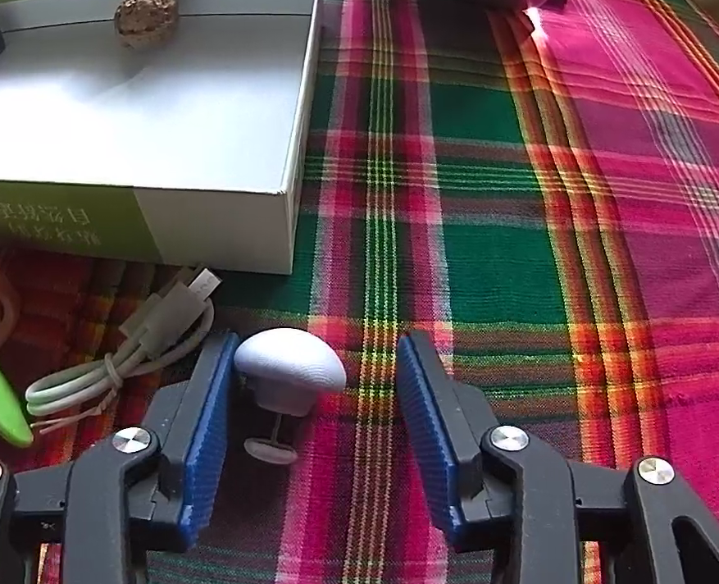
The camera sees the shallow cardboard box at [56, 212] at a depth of 118mm.
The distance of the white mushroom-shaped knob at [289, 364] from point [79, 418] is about 59mm.
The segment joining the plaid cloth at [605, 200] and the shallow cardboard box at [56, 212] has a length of 180mm.
